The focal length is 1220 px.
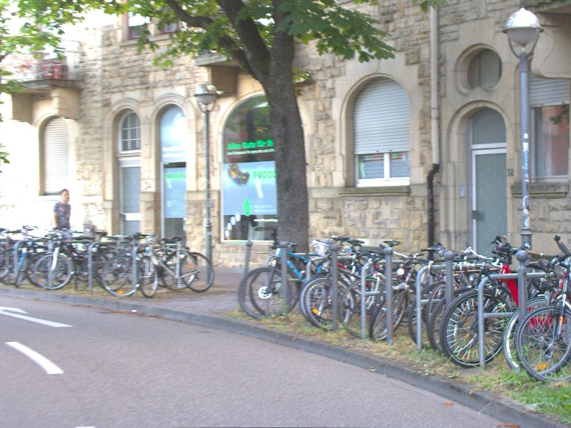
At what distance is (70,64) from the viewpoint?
99.3ft

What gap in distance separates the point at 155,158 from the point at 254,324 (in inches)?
525

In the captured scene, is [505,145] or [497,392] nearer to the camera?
[497,392]

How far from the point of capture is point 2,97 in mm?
27226

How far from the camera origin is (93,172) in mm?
30253

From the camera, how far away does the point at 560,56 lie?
57.7ft

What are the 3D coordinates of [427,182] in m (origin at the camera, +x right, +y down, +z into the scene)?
(2.49, -0.55, 21.58)

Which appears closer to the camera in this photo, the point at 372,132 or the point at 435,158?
the point at 435,158

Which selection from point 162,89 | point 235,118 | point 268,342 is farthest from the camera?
point 162,89

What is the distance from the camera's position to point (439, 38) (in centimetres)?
2120

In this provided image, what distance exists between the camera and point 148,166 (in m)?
29.2

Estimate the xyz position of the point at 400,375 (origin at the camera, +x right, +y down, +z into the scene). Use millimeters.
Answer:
(1069, 1488, 11371)

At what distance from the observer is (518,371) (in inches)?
396

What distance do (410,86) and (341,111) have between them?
2.19 meters

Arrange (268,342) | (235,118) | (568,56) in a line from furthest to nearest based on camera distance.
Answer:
1. (235,118)
2. (568,56)
3. (268,342)

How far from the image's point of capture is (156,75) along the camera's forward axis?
93.7 feet

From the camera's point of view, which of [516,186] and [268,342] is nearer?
[268,342]

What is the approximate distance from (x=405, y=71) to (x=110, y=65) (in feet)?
33.2

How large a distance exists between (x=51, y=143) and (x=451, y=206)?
13.9m

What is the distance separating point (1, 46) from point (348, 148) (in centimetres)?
830

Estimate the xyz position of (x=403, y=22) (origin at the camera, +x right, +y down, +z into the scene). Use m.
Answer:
(2.13, -3.43, 22.07)

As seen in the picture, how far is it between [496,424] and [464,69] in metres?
12.3

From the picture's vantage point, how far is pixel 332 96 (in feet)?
79.0
